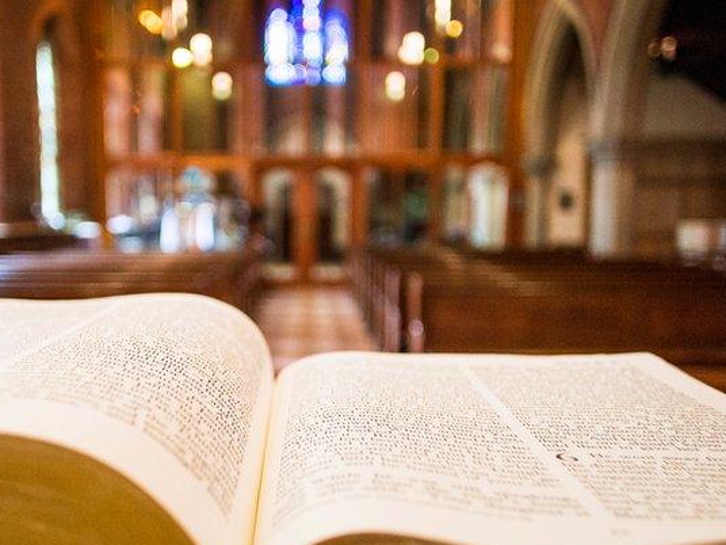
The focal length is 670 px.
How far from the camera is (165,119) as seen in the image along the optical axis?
1645cm

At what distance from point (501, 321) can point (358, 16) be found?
9.30m

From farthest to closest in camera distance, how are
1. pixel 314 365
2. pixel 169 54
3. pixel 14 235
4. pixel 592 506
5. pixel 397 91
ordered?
pixel 397 91 → pixel 169 54 → pixel 14 235 → pixel 314 365 → pixel 592 506

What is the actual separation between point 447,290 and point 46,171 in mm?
8836

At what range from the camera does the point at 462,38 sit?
1423 cm

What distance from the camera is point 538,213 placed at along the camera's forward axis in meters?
11.8

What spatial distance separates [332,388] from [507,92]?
1184cm

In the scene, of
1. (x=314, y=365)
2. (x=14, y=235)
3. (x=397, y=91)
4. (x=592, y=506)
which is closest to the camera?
(x=592, y=506)

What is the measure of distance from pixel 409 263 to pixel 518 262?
109 cm

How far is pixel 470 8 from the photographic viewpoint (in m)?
12.7

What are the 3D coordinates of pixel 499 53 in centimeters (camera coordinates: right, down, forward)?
(232, -381, 1236)

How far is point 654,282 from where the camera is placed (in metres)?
4.10

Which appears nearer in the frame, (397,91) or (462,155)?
(462,155)

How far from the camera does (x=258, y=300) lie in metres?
9.15

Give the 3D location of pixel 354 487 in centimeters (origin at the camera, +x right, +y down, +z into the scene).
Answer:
(-1, 17, 52)

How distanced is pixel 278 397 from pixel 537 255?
6148 mm

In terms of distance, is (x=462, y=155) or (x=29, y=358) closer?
(x=29, y=358)

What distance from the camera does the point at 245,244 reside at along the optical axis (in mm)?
10495

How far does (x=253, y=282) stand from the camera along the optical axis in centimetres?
835

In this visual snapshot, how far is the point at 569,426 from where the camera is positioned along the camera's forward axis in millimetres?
724

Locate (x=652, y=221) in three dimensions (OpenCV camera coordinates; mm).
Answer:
(4737, -819, 11913)

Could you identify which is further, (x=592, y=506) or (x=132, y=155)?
(x=132, y=155)

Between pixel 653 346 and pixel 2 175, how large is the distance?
786cm
